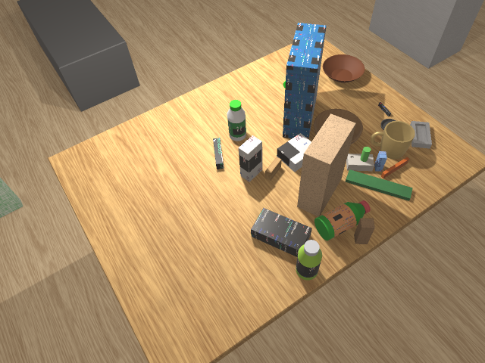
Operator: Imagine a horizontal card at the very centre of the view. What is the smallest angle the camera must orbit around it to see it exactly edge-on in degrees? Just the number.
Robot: 54
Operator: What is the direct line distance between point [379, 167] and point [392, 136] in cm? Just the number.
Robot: 11.6
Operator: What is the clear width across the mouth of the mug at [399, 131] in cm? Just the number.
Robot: 6.7
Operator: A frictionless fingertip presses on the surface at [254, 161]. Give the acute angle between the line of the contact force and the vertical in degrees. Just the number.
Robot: 90
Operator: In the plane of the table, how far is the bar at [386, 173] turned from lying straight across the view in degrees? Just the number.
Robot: 33
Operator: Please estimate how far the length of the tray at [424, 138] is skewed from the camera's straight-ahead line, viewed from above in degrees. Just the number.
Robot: 14
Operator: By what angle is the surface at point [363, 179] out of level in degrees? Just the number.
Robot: 1
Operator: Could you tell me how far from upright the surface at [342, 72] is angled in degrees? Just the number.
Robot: 88
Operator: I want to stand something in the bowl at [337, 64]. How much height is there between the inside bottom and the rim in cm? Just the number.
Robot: 3.1
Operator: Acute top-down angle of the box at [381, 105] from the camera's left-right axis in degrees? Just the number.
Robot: 67
